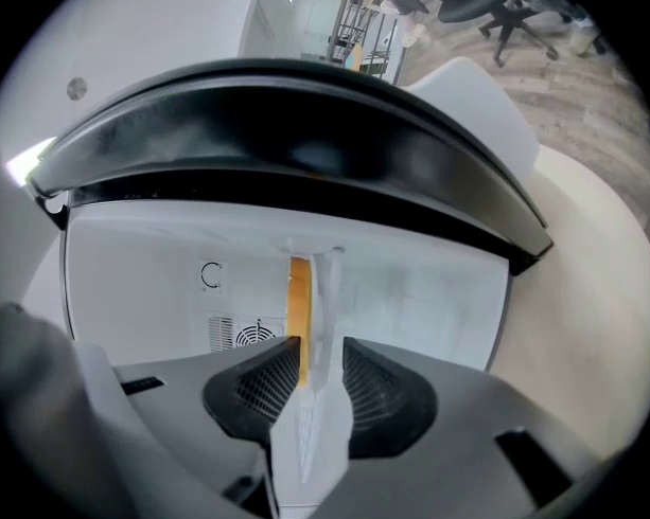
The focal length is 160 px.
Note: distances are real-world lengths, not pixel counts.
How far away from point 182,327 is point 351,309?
0.314 metres

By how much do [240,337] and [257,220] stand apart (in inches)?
10.70

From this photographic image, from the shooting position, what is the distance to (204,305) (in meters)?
0.246

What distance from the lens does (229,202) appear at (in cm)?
7.1

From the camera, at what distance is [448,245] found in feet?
0.315

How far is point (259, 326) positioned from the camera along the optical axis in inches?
10.29

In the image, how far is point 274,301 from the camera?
0.271m

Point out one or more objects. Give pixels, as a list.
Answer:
- orange-food plate (323, 298)

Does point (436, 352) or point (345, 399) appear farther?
point (345, 399)

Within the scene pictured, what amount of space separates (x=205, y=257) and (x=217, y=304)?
87mm

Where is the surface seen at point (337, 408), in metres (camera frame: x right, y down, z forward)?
(0.032, 0.346, 0.291)

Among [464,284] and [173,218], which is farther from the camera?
[464,284]

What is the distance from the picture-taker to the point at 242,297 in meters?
0.260

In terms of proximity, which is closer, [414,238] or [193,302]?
[414,238]

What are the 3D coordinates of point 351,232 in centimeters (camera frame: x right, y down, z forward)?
(1.4, -1.4, 8.2)

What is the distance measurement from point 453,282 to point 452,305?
30 millimetres

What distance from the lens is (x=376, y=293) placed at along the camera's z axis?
12.03 inches

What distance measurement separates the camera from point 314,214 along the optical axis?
0.077 meters
